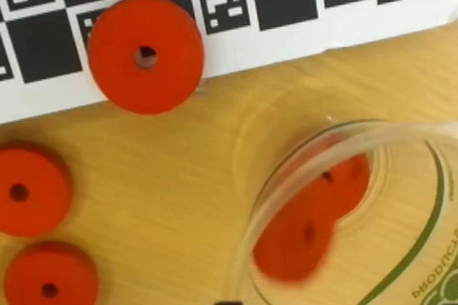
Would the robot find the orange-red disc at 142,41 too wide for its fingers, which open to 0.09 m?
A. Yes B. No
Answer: B. No
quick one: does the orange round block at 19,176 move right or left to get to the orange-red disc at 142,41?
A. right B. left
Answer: A. right
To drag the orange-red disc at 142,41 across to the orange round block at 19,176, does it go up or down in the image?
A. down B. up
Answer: A. down
